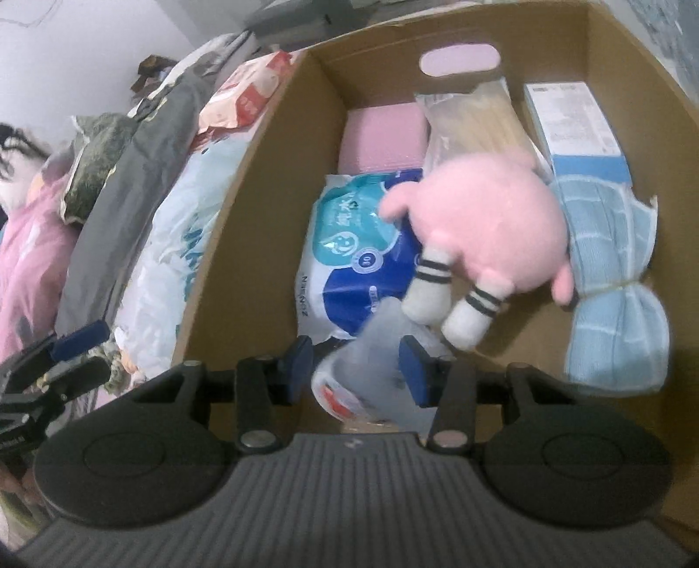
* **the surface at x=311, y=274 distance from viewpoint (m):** 0.227
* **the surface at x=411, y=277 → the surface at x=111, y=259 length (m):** 0.459
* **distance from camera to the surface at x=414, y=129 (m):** 0.276
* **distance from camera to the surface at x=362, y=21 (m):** 1.611
